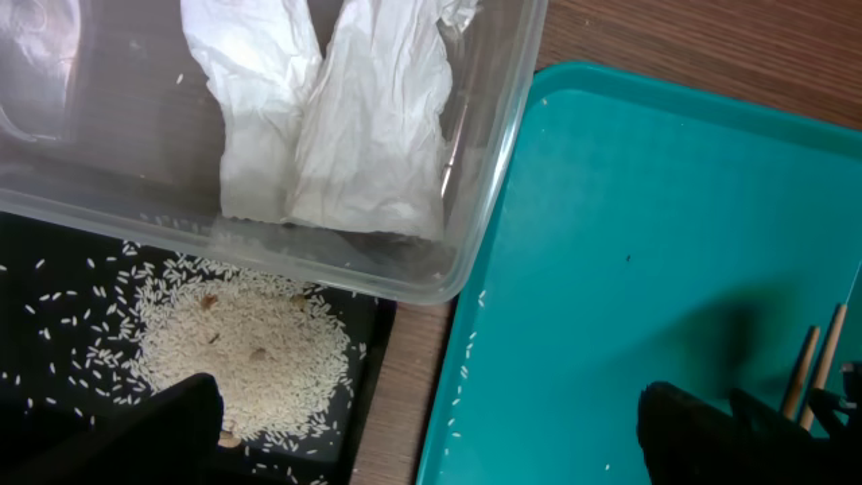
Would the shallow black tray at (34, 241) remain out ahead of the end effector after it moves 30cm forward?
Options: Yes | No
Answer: No
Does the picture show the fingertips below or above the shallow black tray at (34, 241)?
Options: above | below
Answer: below
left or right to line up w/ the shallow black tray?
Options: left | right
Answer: left
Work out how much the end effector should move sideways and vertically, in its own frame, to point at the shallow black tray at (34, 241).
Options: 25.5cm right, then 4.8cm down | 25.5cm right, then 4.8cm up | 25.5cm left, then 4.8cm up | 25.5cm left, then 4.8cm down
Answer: 25.5cm left, then 4.8cm down
